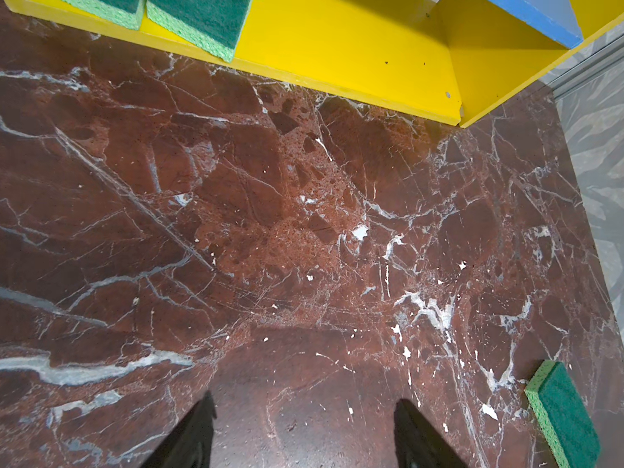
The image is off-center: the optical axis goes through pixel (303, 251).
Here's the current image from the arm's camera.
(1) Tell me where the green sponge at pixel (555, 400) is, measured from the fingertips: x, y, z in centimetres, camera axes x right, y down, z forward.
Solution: (31.0, 11.7, 25.6)
